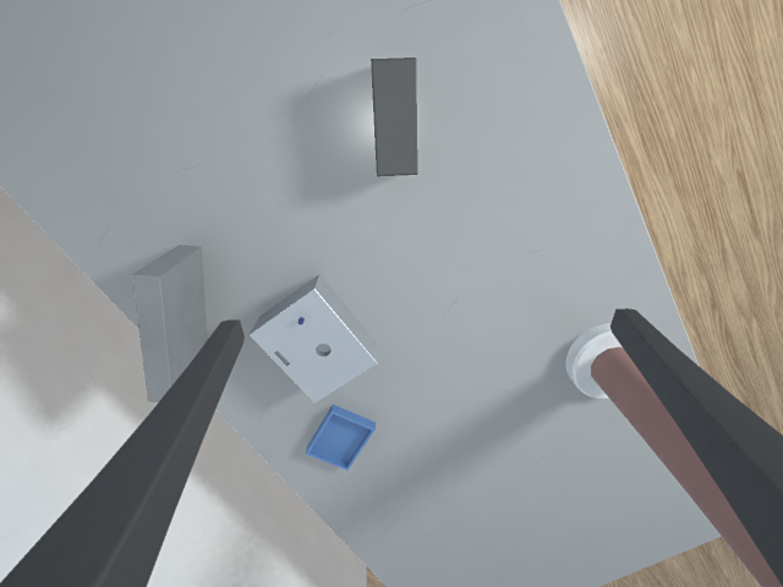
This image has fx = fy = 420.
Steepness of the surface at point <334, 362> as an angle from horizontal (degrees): 0 degrees
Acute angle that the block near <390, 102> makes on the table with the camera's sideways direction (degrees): 88 degrees
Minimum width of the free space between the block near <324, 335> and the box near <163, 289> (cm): 5.6 cm
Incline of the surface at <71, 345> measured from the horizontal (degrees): 90 degrees
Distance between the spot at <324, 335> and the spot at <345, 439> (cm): 16.9 cm
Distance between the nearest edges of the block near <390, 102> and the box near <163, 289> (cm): 19.0 cm
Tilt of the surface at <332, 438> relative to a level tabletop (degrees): 0 degrees
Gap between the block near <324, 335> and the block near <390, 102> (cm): 11.9 cm
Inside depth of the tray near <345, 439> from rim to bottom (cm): 1.0 cm
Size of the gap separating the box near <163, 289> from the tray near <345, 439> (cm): 15.2 cm
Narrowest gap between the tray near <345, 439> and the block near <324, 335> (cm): 3.5 cm
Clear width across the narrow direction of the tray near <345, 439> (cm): 5.2 cm
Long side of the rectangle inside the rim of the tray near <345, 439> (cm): 6.5 cm
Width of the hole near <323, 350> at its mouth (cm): 1.5 cm
